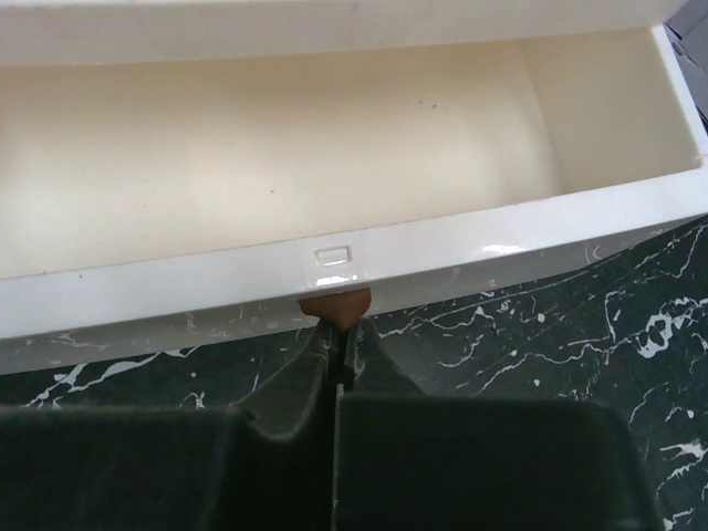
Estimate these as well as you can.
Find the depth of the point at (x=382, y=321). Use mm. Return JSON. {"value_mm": 347}
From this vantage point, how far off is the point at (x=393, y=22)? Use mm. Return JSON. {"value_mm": 135}
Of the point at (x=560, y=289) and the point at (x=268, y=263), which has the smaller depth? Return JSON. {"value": "point at (x=268, y=263)"}
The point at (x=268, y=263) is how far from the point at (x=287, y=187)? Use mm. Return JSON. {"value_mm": 75}
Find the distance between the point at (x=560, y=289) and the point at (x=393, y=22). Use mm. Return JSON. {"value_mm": 291}
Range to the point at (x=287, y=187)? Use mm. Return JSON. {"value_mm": 190}
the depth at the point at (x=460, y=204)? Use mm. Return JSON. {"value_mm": 198}
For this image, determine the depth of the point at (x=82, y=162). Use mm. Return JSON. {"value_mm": 182}
